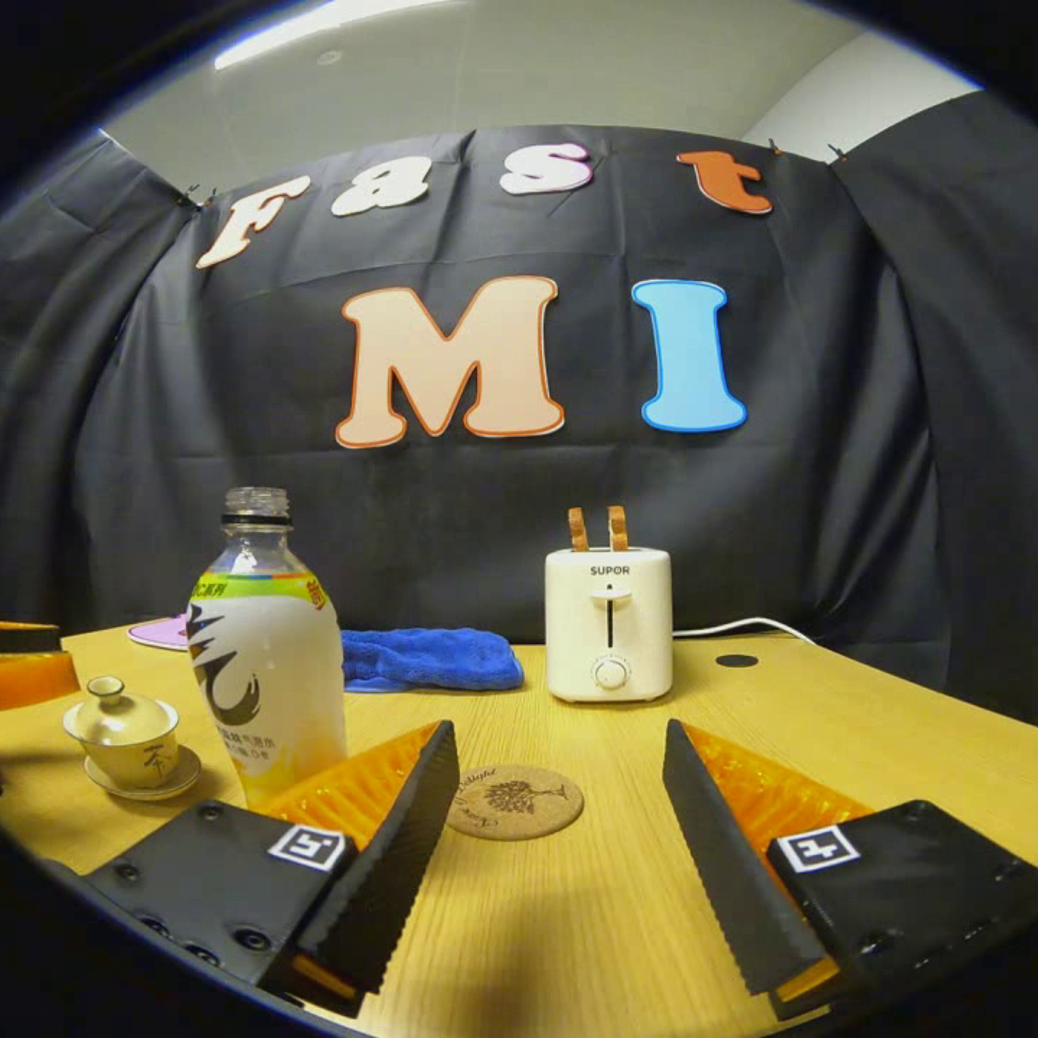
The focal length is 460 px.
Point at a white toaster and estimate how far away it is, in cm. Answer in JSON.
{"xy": [606, 586], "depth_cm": 47.9}
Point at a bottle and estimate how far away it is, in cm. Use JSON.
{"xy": [260, 610], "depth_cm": 12.7}
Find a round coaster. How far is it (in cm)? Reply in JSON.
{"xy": [516, 802], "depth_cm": 25.3}
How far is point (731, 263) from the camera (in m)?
0.742
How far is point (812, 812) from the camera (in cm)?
8.4
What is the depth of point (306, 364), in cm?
73.7
